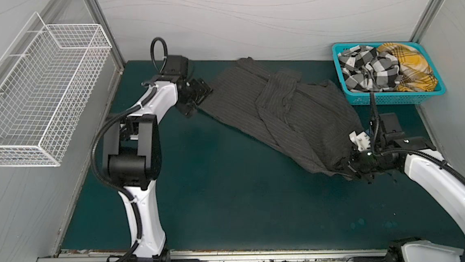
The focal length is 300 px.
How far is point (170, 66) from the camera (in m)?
0.830
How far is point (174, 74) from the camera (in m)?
0.825
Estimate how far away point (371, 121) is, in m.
0.730
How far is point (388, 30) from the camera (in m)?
1.169
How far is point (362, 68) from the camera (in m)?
1.139
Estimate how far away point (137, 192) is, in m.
0.568
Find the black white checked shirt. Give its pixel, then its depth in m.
(365, 68), 1.119 m
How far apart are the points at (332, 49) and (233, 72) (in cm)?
40.1
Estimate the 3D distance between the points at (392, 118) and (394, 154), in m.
0.107
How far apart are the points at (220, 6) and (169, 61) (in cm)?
35.1
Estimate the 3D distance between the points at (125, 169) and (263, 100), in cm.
63.2
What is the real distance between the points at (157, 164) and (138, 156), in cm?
4.2
